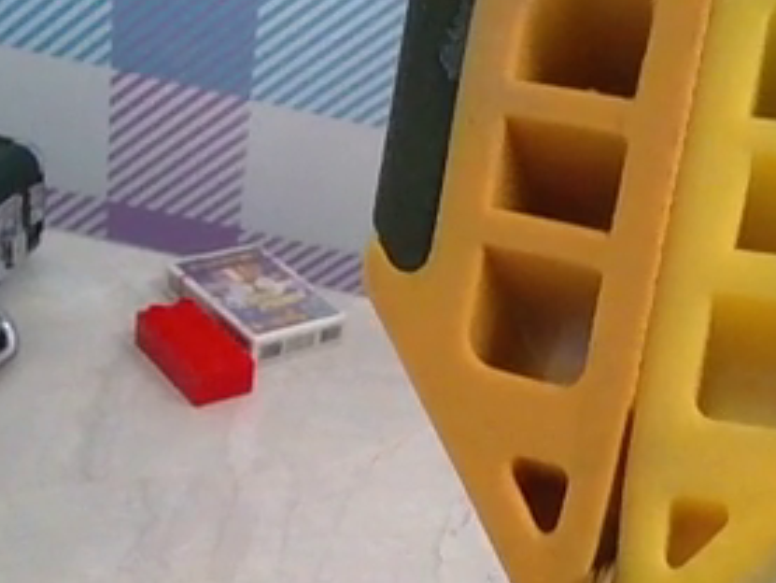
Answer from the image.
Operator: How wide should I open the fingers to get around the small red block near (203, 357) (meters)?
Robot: 0.038
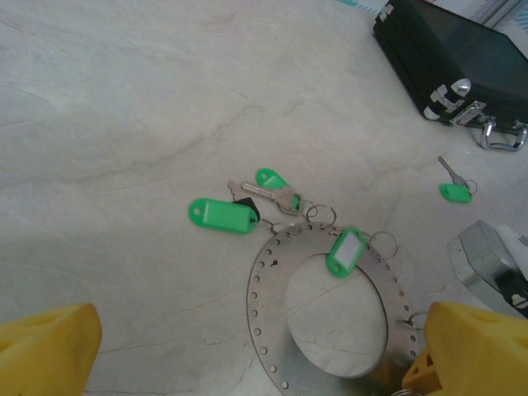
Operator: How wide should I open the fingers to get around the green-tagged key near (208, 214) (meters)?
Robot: 0.021
